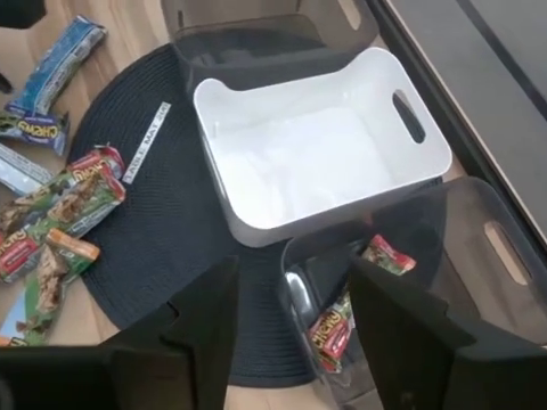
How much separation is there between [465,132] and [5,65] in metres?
0.497

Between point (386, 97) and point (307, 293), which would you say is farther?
point (386, 97)

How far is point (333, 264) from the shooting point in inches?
13.56

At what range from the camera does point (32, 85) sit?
34.8cm

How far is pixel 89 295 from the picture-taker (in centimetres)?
30.2

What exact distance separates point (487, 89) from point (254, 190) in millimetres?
1777

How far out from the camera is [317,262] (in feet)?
1.125

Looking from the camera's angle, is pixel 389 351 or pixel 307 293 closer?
pixel 389 351

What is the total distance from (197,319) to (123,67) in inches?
15.58

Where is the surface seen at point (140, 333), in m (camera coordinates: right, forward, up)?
(-0.022, 0.062, -0.022)

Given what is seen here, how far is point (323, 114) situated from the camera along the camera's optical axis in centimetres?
40.7

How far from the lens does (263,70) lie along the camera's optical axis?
0.330 meters

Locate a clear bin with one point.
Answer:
(430, 284)

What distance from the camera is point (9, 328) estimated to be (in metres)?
0.264

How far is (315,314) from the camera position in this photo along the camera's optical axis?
0.324 meters

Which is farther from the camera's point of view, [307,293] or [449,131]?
[449,131]

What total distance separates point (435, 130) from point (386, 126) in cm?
5.7

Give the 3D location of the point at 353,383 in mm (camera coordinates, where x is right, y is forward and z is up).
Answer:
(65, 303, -145)
